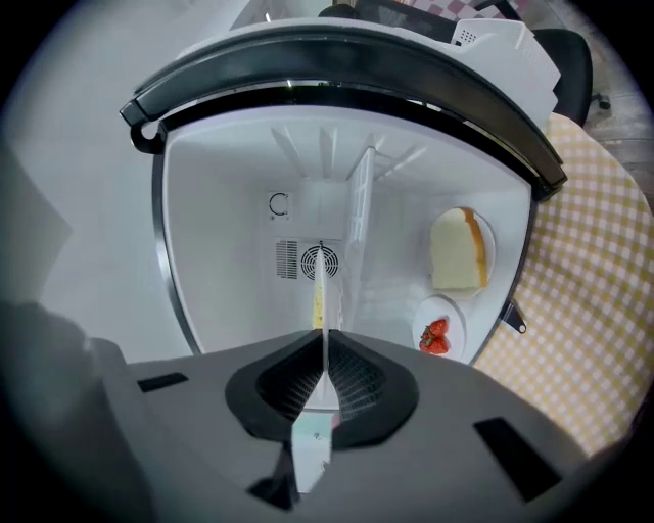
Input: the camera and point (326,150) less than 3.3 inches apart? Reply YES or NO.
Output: NO.
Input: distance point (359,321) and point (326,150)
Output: About 15 inches.
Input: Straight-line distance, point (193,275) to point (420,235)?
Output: About 16 inches.
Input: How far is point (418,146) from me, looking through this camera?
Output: About 4 inches.
